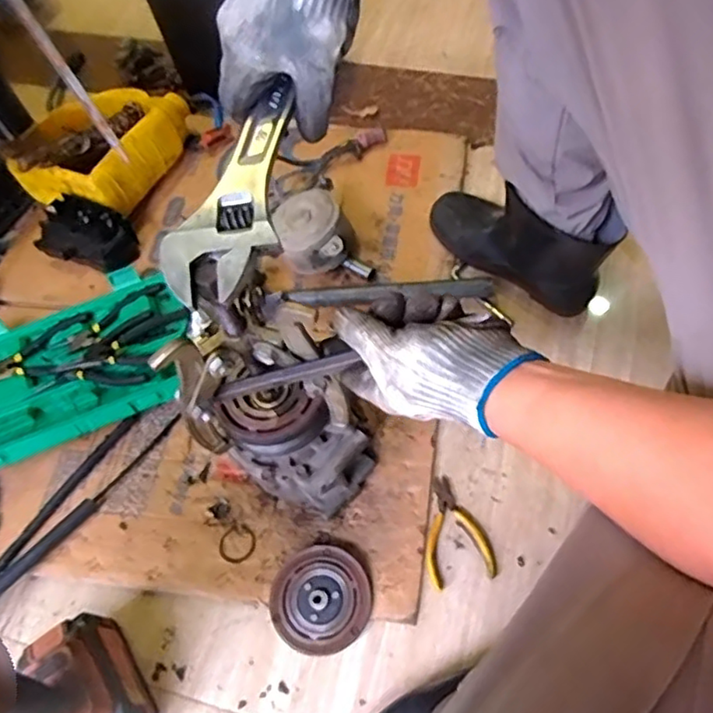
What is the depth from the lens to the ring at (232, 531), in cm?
67.9
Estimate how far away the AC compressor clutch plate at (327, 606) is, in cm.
64.6
